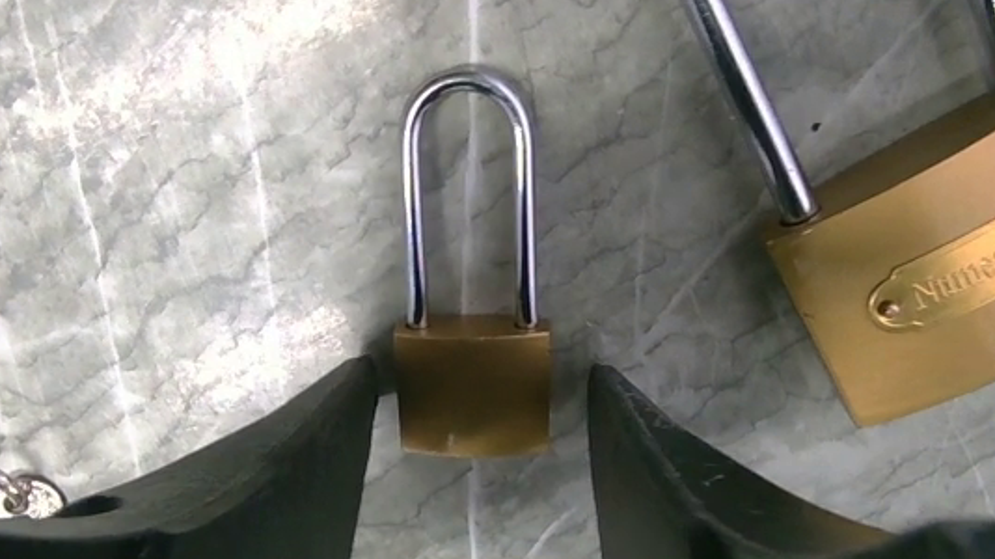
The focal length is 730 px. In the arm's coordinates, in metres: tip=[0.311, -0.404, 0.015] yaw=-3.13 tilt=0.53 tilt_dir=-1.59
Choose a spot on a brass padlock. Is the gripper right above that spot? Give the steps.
Brass padlock: pixel (472, 371)
Spot straight below the gripper: (481, 378)
Offset right in the image ~ -0.001 m
Offset up in the image ~ 0.006 m
Image right, in the arm's axes = (cos(yaw), sin(yaw)) = (cos(-3.13), sin(-3.13)) = (-1.000, -0.012)
Image up, in the arm's axes = (-sin(yaw), cos(yaw)) = (0.012, -1.000)
Move = offset right * image right + offset up * image up = -0.001 * (-1.000, -0.012) + 0.006 * (0.012, -1.000) = (0.001, -0.006) m
Goal = tip + move = (0.311, -0.404) + (0.001, -0.006) = (0.312, -0.410) m
Distance to move = sqrt(0.001**2 + (-0.006)**2) = 0.006 m
Lined up (within 0.02 m)? 0.006 < 0.02, so yes
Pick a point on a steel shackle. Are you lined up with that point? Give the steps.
Steel shackle: pixel (485, 81)
Spot straight below the gripper: (481, 378)
Offset right in the image ~ 0.001 m
Offset up in the image ~ 0.059 m
Image right, in the arm's axes = (cos(yaw), sin(yaw)) = (cos(-3.13), sin(-3.13)) = (-1.000, -0.012)
Image up, in the arm's axes = (-sin(yaw), cos(yaw)) = (0.012, -1.000)
Move = offset right * image right + offset up * image up = 0.001 * (-1.000, -0.012) + 0.059 * (0.012, -1.000) = (0.000, -0.059) m
Goal = tip + move = (0.311, -0.404) + (0.000, -0.059) = (0.311, -0.463) m
Distance to move = sqrt(0.000**2 + (-0.059)**2) = 0.059 m
Lined up (within 0.02 m)? 0.059 >= 0.02, so no
